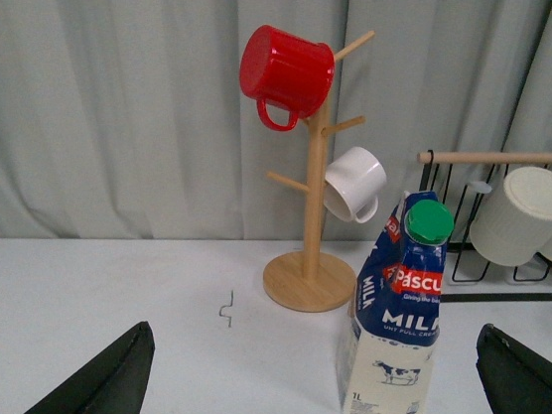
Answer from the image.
Q1. Nudge the green cap at [429, 219] a little rightward in the picture: are the cup and the green cap at [429, 219] then closer together or further apart?
A: further apart
B: closer together
A1. A: further apart

Q2. If the green cap at [429, 219] and the cup swapped places, which one would move leftward in the picture, the green cap at [429, 219] or the cup?
A: the cup
B: the green cap
A2. B: the green cap

Q3. If the arm's fingers were set just wide enough for the green cap at [429, 219], would they be too wide for the cup?
A: yes
B: no
A3. B: no

Q4. Is it a mistake to try to cover the green cap at [429, 219] with a cloth cut exactly to the outline of the cup?
A: no
B: yes
A4. A: no

